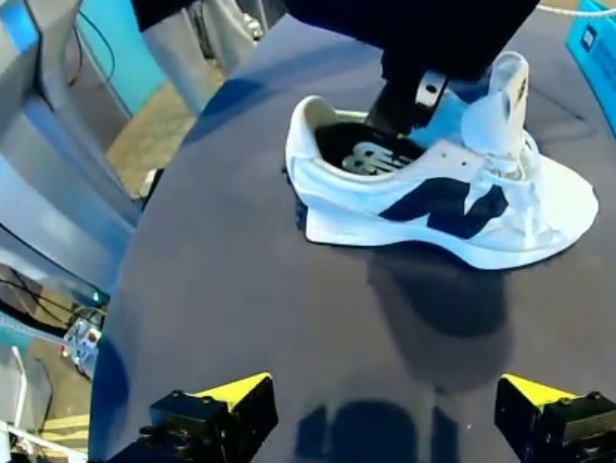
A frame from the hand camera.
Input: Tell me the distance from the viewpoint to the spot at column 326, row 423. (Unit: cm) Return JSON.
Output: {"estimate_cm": 21.5}
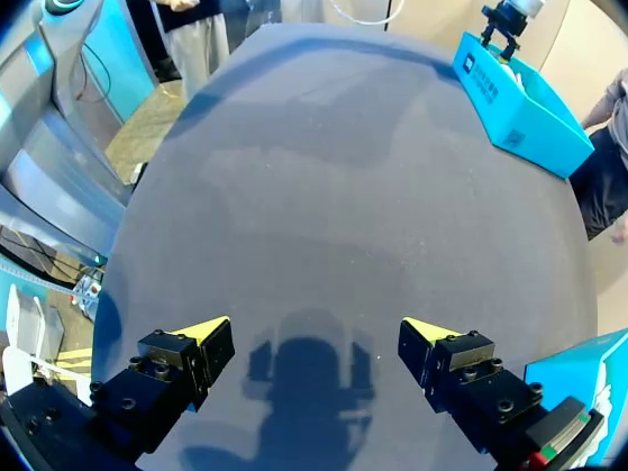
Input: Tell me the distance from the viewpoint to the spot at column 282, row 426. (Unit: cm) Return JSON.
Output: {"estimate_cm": 19.2}
